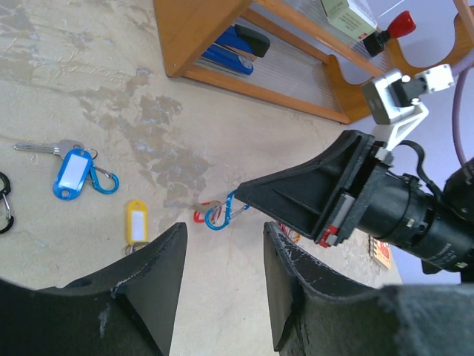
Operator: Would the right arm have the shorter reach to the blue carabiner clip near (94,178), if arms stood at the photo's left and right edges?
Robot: No
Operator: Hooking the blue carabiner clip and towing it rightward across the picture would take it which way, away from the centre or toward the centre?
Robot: Toward the centre
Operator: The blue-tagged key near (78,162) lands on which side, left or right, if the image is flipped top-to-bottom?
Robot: Left
